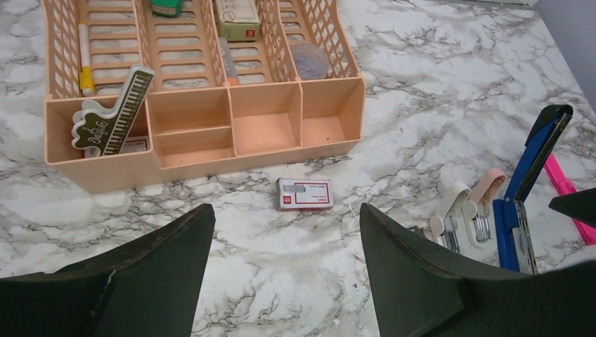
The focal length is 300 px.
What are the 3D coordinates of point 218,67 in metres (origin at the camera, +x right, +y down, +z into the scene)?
(-0.105, -0.133, 0.386)

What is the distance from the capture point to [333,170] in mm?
415

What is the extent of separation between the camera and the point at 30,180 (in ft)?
1.06

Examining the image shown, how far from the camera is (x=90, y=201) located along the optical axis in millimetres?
328

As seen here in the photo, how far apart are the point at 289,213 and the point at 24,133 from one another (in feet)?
1.03

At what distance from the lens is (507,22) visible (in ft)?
2.11

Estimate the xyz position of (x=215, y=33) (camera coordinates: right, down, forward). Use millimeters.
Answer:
(-100, -163, 356)

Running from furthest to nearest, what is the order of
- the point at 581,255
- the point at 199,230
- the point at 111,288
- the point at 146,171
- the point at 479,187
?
1. the point at 581,255
2. the point at 479,187
3. the point at 146,171
4. the point at 199,230
5. the point at 111,288

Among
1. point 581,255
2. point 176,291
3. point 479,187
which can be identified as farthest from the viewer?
point 581,255

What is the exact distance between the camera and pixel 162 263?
9.1 centimetres

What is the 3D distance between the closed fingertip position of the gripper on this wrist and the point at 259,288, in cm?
22.4

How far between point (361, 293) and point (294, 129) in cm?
21.6

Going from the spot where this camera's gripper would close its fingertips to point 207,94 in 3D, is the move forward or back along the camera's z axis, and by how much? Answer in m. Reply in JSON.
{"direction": "forward", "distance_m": 0.166}

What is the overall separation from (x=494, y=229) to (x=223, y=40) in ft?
1.57

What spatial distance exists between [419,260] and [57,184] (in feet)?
1.26

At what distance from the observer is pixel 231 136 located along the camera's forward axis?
0.34m

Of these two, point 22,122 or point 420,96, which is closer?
point 22,122

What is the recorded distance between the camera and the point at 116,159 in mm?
272

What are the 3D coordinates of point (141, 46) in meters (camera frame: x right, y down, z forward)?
(-0.177, -0.140, 0.335)

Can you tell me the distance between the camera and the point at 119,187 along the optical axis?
33.1 centimetres

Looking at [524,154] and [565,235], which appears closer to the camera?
[524,154]

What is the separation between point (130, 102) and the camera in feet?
0.92

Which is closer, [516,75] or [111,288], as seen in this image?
[111,288]

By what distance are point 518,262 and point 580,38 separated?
0.56 m

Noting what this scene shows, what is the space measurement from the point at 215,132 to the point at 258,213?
4.29 inches

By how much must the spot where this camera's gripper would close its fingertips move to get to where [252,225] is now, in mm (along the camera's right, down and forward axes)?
(-50, 44, 213)

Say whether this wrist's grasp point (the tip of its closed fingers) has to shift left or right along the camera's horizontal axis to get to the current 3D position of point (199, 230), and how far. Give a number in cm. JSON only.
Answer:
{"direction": "left", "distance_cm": 3.5}
